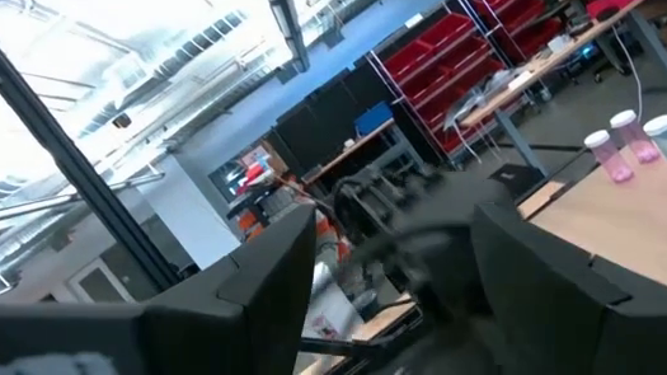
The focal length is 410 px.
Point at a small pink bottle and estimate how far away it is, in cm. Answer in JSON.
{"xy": [599, 141], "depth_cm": 48.2}
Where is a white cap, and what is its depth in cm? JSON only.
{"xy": [661, 125], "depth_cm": 41.3}
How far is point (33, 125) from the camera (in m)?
0.688
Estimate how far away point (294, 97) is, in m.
4.638
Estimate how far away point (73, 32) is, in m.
3.096
